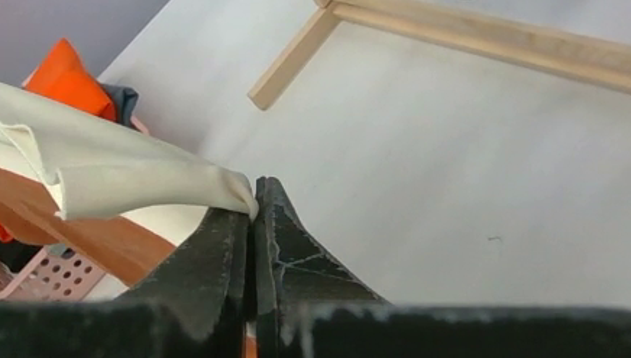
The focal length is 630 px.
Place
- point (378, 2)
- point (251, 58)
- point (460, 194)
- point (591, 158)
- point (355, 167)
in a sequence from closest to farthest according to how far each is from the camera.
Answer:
point (591, 158) < point (460, 194) < point (355, 167) < point (378, 2) < point (251, 58)

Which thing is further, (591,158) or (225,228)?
(591,158)

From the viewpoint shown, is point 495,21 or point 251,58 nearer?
point 495,21

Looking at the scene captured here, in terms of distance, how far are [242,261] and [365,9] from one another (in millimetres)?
582

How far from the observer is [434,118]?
548mm

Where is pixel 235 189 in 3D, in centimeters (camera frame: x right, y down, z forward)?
(-1.7, 0.2, 13.0)

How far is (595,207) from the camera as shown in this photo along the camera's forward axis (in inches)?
17.63

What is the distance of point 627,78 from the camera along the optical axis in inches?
18.63

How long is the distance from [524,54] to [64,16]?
0.64 m

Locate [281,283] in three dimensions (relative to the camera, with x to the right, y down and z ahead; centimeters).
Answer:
(-0.5, 1.4, 8.5)

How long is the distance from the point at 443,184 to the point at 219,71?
328mm

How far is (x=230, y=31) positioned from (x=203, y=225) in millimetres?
684

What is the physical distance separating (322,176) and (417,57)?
146mm

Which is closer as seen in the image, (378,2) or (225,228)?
(225,228)

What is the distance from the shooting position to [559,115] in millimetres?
496

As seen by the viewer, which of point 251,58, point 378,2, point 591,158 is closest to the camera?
point 591,158

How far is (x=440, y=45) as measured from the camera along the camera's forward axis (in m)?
0.59

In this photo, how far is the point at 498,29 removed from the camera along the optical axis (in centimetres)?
53.1

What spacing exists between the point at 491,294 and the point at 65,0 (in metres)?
0.70

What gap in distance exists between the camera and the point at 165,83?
0.76m

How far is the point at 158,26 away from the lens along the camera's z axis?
848 mm

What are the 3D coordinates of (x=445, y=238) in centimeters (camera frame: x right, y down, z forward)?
(9.5, 4.3, 48.5)

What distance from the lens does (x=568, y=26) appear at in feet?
1.75
